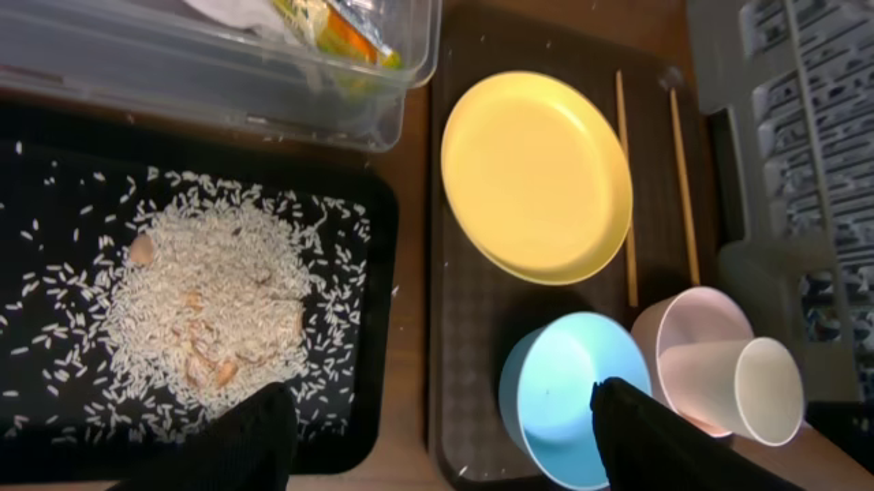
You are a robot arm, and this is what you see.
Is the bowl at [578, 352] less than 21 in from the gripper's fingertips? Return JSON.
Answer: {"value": true}
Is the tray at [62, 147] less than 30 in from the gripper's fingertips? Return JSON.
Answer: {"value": true}
